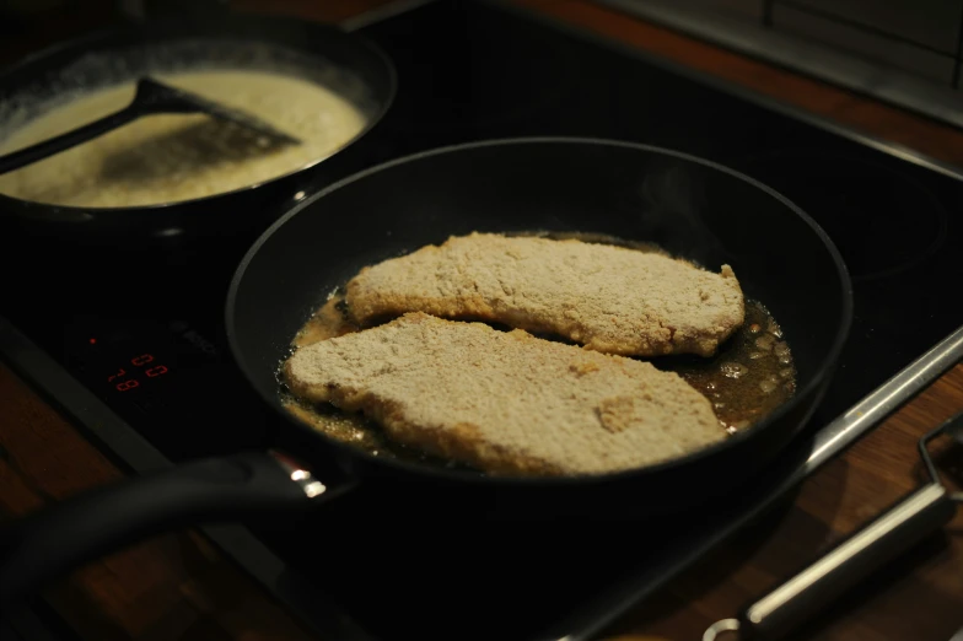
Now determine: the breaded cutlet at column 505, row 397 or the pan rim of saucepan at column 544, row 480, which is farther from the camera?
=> The breaded cutlet.
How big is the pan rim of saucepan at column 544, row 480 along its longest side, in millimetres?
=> 253 millimetres.
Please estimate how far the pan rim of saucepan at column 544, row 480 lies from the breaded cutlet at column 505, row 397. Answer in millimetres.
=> 94 millimetres.
